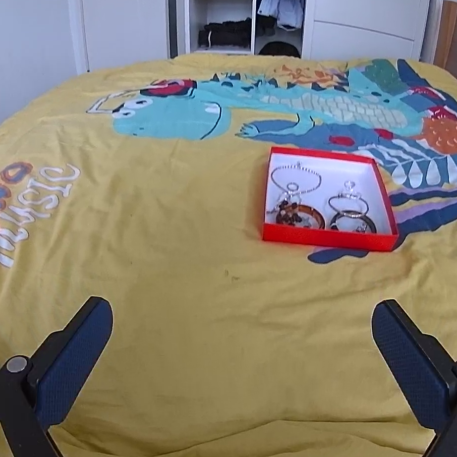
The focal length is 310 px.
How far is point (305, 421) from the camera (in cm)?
24.8
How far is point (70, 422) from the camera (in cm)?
22.8
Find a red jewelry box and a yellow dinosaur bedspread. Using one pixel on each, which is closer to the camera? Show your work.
Red jewelry box: at (338, 170), depth ≈ 57.5 cm
Yellow dinosaur bedspread: at (242, 389), depth ≈ 27.7 cm
Comparison: 27.7 < 57.5
Closer to the camera: yellow dinosaur bedspread
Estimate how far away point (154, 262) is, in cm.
40.7
